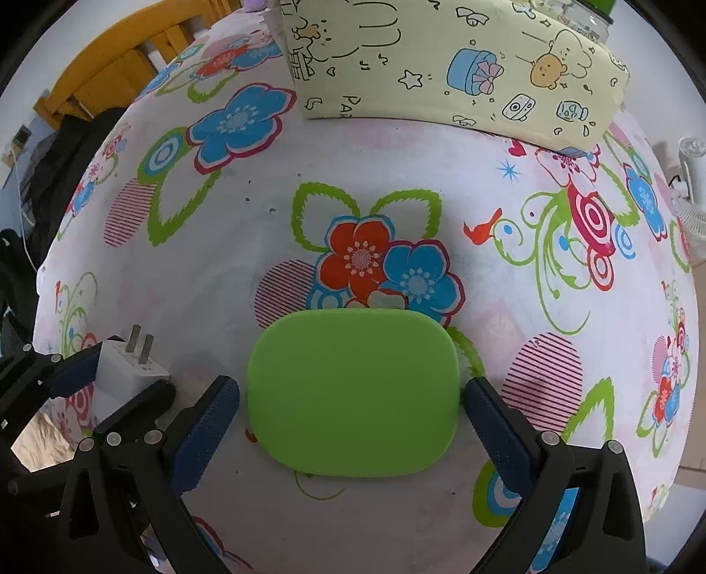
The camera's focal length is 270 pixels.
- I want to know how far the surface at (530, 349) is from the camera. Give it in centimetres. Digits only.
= 11.2
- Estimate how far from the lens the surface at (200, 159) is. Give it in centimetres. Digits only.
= 14.5
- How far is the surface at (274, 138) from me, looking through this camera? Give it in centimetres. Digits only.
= 14.4
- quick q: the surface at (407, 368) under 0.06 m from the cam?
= no
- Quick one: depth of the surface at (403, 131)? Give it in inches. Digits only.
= 5.5
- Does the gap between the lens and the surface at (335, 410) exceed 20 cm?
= no
